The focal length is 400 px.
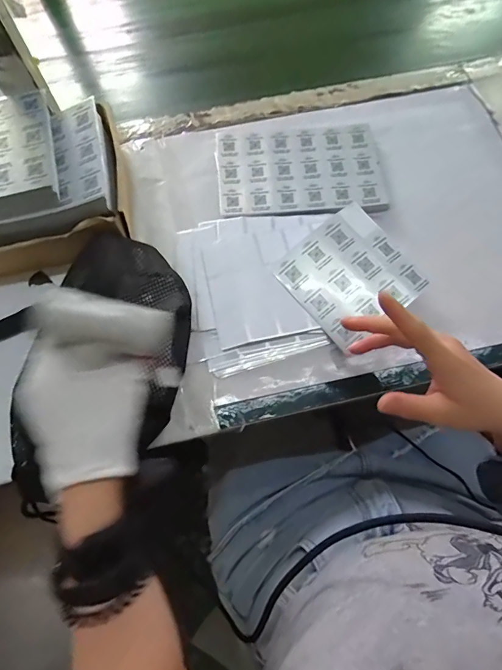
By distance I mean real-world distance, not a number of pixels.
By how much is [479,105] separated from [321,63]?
1.103 feet

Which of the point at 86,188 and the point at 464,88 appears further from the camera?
the point at 464,88

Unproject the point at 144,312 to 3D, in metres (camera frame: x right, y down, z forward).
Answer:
(-0.074, -0.016, 0.275)

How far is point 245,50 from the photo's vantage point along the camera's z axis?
796 millimetres

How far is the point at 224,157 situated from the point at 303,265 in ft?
0.622

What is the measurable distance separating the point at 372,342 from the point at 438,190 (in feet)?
1.154

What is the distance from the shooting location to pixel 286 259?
45.4 cm

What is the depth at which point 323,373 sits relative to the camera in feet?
1.430

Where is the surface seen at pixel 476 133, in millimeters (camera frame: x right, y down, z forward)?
(306, -272, 539)

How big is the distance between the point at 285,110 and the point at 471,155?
10.37 inches

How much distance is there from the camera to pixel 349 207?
1.501ft

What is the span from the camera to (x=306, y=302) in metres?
0.442

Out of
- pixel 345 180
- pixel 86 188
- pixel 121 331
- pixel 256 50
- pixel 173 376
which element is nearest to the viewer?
pixel 121 331

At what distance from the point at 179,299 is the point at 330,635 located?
1.045ft

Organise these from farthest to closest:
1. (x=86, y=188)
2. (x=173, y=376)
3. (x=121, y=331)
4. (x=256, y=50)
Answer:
1. (x=256, y=50)
2. (x=86, y=188)
3. (x=173, y=376)
4. (x=121, y=331)

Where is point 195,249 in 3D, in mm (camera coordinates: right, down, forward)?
(-66, -101, 470)

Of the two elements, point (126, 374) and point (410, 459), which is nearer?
point (126, 374)

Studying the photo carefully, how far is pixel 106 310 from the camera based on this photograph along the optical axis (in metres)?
0.264

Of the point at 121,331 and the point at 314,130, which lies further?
the point at 314,130

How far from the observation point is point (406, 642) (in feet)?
0.693

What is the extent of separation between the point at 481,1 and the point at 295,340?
66.0 centimetres

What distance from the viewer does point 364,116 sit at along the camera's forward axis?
55.5 centimetres

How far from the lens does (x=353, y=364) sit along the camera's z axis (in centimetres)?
43.3
